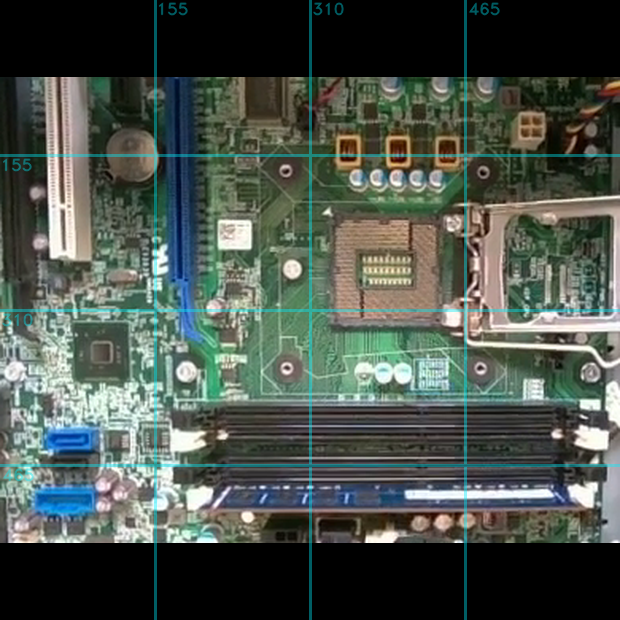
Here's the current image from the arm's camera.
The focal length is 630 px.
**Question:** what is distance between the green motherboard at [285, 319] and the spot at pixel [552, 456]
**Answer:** 0.116 metres.

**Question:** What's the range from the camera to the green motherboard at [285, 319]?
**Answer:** 0.247 metres.

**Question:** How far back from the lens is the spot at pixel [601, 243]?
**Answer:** 0.235 metres.

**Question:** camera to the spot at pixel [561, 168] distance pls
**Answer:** 0.237 metres.

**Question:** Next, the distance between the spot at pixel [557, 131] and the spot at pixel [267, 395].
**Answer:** 0.151 metres.

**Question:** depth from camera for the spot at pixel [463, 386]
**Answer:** 0.240 metres.

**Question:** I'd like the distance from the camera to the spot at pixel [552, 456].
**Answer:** 0.231 metres.

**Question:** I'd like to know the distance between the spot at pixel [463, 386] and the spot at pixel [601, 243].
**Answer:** 0.077 metres.

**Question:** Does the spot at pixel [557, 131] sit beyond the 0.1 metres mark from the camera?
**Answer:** Yes.

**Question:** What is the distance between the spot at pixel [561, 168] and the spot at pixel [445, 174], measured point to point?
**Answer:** 0.045 metres.

